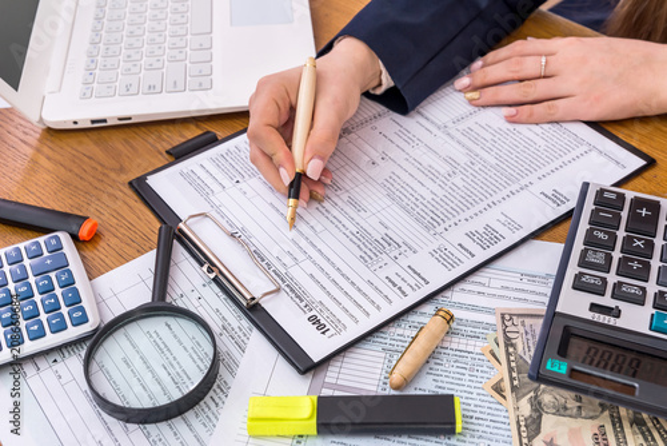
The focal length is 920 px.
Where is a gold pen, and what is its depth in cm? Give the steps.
Pixel: (300, 135)
Endpoints: (290, 230), (310, 58)
Span in pixels = √((310 - 290)² + (230 - 58)²) = 173 px
Actual span ≈ 11.0 cm
Depth = focal length × actual span / span in pixels = 920 × 11.0 / 173 = 58.5 cm
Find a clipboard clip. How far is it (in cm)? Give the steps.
Pixel: (219, 266)
Endpoints: (183, 220), (263, 298)
Span in pixels = √((263 - 183)² + (298 - 220)²) = 112 px
Actual span ≈ 6.5 cm
Depth = focal length × actual span / span in pixels = 920 × 6.5 / 112 = 53.4 cm
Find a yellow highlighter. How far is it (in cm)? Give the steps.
Pixel: (355, 414)
Endpoints: (248, 417), (459, 414)
Span in pixels = √((459 - 248)² + (417 - 414)²) = 211 px
Actual span ≈ 10.7 cm
Depth = focal length × actual span / span in pixels = 920 × 10.7 / 211 = 46.7 cm
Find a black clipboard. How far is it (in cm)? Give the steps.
Pixel: (258, 307)
Endpoints: (190, 251), (654, 159)
Span in pixels = √((654 - 190)² + (251 - 159)²) = 473 px
Actual span ≈ 26.6 cm
Depth = focal length × actual span / span in pixels = 920 × 26.6 / 473 = 51.7 cm
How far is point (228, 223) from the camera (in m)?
0.560
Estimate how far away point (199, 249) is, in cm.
54.2
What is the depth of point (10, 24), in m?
0.587
